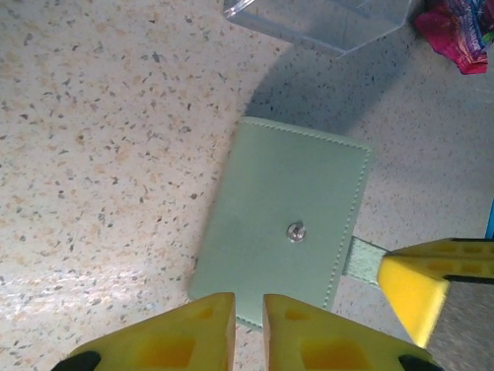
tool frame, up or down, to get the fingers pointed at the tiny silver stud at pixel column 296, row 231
Down
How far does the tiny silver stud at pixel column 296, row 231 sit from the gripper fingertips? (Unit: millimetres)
About 104 mm
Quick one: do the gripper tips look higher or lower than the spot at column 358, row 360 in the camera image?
Higher
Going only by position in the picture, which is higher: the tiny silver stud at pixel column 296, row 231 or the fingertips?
The tiny silver stud at pixel column 296, row 231
